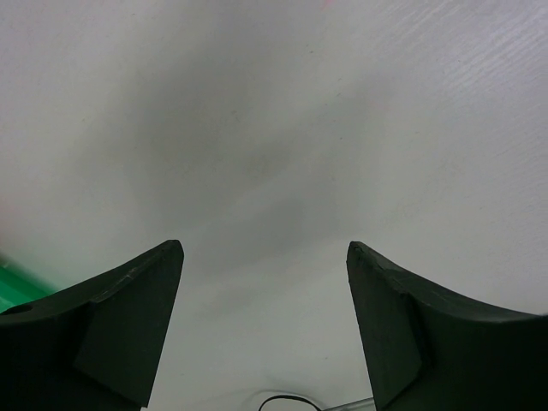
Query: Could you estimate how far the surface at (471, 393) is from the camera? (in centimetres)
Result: about 6.0 centimetres
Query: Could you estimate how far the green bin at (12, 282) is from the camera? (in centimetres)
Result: about 26.0 centimetres
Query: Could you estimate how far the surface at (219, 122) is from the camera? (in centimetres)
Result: about 18.2 centimetres
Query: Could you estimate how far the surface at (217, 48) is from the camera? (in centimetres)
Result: about 15.9 centimetres
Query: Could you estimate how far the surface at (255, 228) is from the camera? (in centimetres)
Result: about 22.6 centimetres
